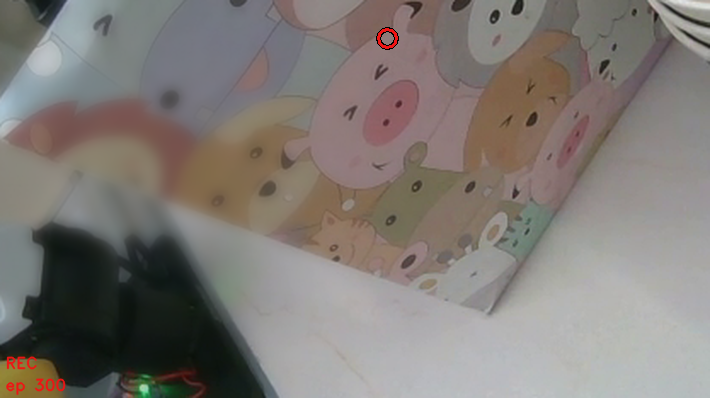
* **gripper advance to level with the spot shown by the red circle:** 0.15 meters
